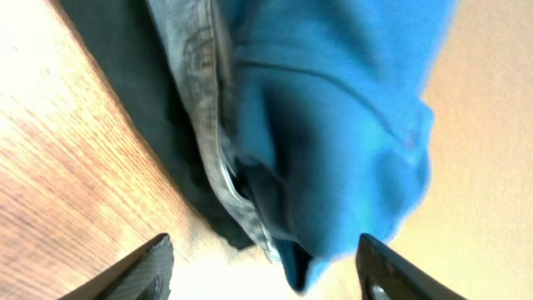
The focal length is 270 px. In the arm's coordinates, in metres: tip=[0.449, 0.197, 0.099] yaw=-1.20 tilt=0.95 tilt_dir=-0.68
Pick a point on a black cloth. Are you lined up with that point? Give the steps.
Black cloth: at (113, 24)
Spot straight below the gripper: (123, 199)
Error right in the image ≈ -0.012 m
Error up in the image ≈ 0.098 m
Image right, in the arm's axes = (cos(yaw), sin(yaw)) = (cos(-1.20), sin(-1.20)) = (0.362, -0.932)
Image up, in the arm's axes = (-sin(yaw), cos(yaw)) = (0.932, 0.362)
Move = error right × image right + error up × image up = -0.012 × (0.362, -0.932) + 0.098 × (0.932, 0.362) = (0.087, 0.047) m
Goal = tip + move = (0.449, 0.197) + (0.087, 0.047) = (0.536, 0.244) m
Length of the move = √(0.087² + 0.047²) = 0.099 m
Lined up (within 0.02 m)? 0.099 ≥ 0.02, so no
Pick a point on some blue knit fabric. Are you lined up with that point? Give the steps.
Blue knit fabric: at (352, 167)
Spot straight below the gripper: (123, 199)
Error right in the image ≈ 0.042 m
Error up in the image ≈ 0.027 m
Image right, in the arm's axes = (cos(yaw), sin(yaw)) = (cos(-1.20), sin(-1.20)) = (0.362, -0.932)
Image up, in the arm's axes = (-sin(yaw), cos(yaw)) = (0.932, 0.362)
Move = error right × image right + error up × image up = 0.042 × (0.362, -0.932) + 0.027 × (0.932, 0.362) = (0.040, -0.029) m
Goal = tip + move = (0.449, 0.197) + (0.040, -0.029) = (0.489, 0.168) m
Length of the move = √(0.040² + (-0.029)²) = 0.049 m
Lined up (within 0.02 m)? 0.049 ≥ 0.02, so no
